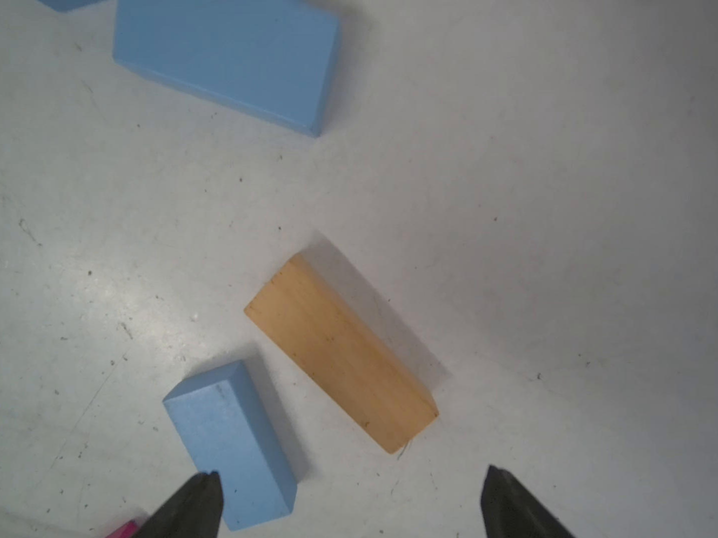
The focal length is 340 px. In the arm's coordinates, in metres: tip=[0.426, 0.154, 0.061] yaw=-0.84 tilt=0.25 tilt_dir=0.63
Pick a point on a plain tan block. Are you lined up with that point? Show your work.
Plain tan block: pixel (339, 352)
Going straight down, the gripper lands at: (354, 429)
Gap right in the picture ≈ -0.006 m
Gap up in the picture ≈ 0.028 m
Picture right, in the arm's axes = (cos(yaw), sin(yaw)) = (cos(-0.84), sin(-0.84)) = (0.667, -0.745)
Picture up, in the arm's axes = (-sin(yaw), cos(yaw)) = (0.745, 0.667)
Move = gap right × picture right + gap up × picture up = -0.006 × (0.667, -0.745) + 0.028 × (0.745, 0.667) = (0.017, 0.023) m
Target = tip + move = (0.426, 0.154) + (0.017, 0.023) = (0.443, 0.177) m
Length of the move = √(0.017² + 0.023²) = 0.029 m
Lined up (within 0.02 m)? 0.029 ≥ 0.02, so no
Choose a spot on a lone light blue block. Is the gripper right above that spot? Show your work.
Lone light blue block: pixel (235, 446)
Going straight down, the gripper lands at: (354, 429)
Gap right in the picture ≈ -0.045 m
Gap up in the picture ≈ -0.008 m
Picture right, in the arm's axes = (cos(yaw), sin(yaw)) = (cos(-0.84), sin(-0.84)) = (0.667, -0.745)
Picture up, in the arm's axes = (-sin(yaw), cos(yaw)) = (0.745, 0.667)
Move = gap right × picture right + gap up × picture up = -0.045 × (0.667, -0.745) + (-0.008) × (0.745, 0.667) = (-0.036, 0.028) m
Target = tip + move = (0.426, 0.154) + (-0.036, 0.028) = (0.390, 0.182) m
Length of the move = √((-0.036)² + 0.028²) = 0.046 m
Lined up (within 0.02 m)? 0.046 ≥ 0.02, so no
